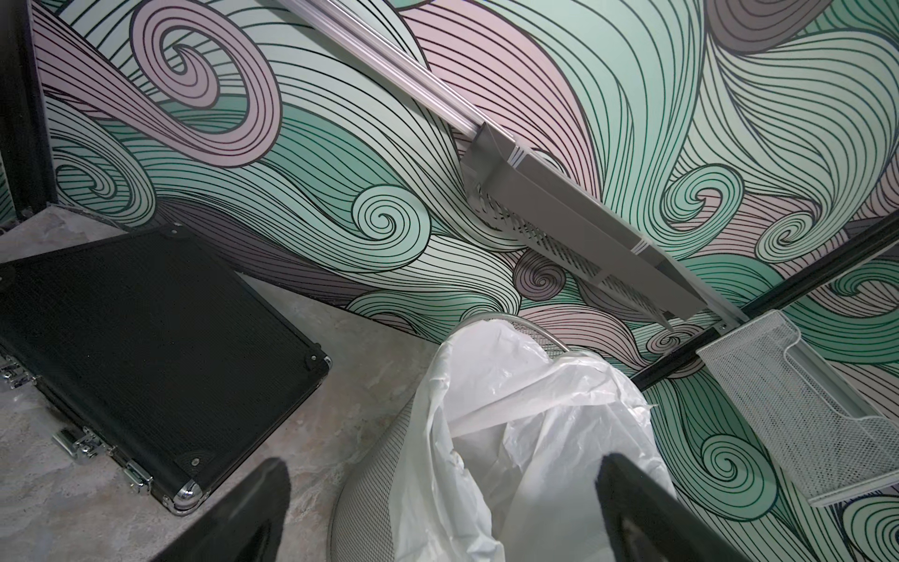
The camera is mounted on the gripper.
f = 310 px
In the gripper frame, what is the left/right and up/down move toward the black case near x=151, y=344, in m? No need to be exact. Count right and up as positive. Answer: -0.32, -0.12
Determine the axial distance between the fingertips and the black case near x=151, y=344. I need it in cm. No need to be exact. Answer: 22
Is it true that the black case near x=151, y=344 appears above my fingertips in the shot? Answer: yes
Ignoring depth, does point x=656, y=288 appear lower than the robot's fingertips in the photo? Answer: no
